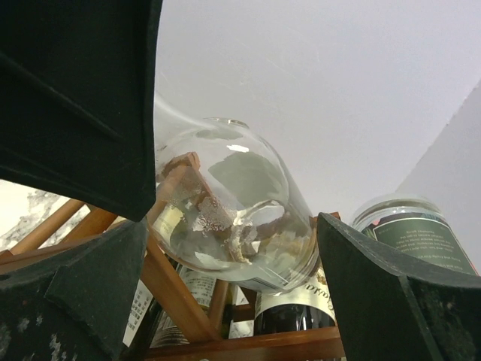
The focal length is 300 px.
If the wine bottle at pixel (x=303, y=308) were pushed toward the right edge of the photo, would it get horizontally farther from the white label at pixel (x=143, y=298)? -> yes
With the picture turned half a revolution, where would the wine bottle at pixel (x=303, y=308) lie relative to the gripper, left or right? -> left
Could a small leftward step, from the camera's view, help line the gripper up with the white label at pixel (x=143, y=298)? -> yes
Pushed sideways the short way to the frame's border, which border does the wine rack at pixel (x=319, y=344) hit, right or left? -> right
To back away from the wine rack at pixel (x=319, y=344), should the gripper move toward the left or right side of the image? -> left
